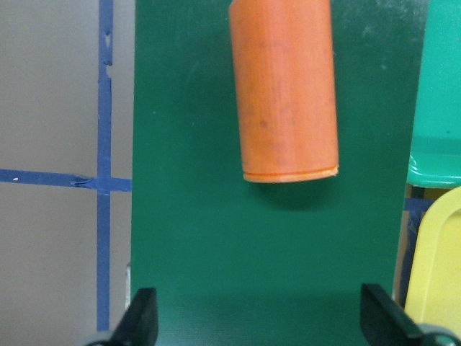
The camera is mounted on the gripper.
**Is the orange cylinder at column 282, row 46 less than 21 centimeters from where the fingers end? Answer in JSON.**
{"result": true}

